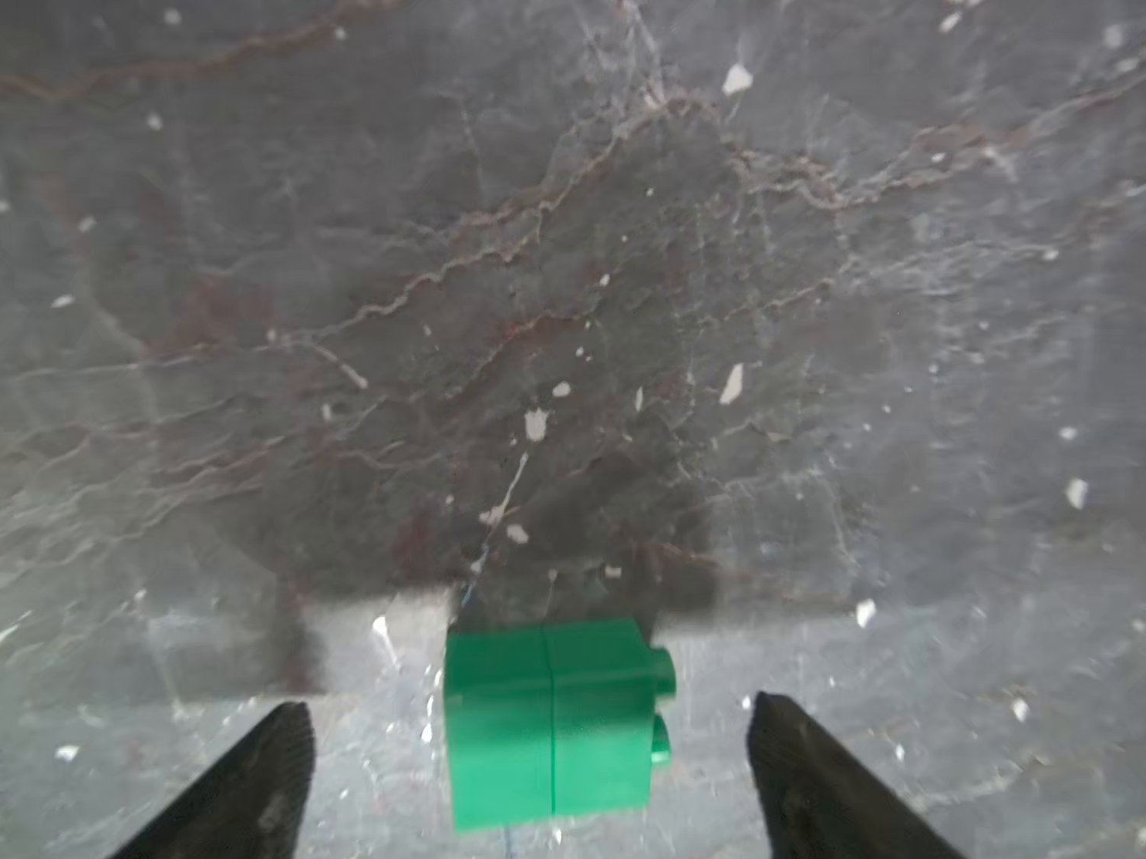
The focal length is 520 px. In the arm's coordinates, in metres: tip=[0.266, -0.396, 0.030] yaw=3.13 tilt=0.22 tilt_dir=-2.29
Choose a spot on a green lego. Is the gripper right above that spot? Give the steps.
Green lego: pixel (557, 734)
Spot straight below the gripper: (532, 735)
Offset right in the image ≈ 0.004 m
Offset up in the image ≈ 0.005 m
Image right, in the arm's axes = (cos(yaw), sin(yaw)) = (cos(3.13), sin(3.13)) = (-1.000, 0.012)
Image up, in the arm's axes = (-sin(yaw), cos(yaw)) = (-0.012, -1.000)
Move = offset right * image right + offset up * image up = 0.004 * (-1.000, 0.012) + 0.005 * (-0.012, -1.000) = (-0.004, -0.005) m
Goal = tip + move = (0.266, -0.396) + (-0.004, -0.005) = (0.262, -0.401) m
Distance to move = sqrt((-0.004)^2 + (-0.005)^2) = 0.006 m
Lined up (within 0.02 m)? 0.006 < 0.02, so yes
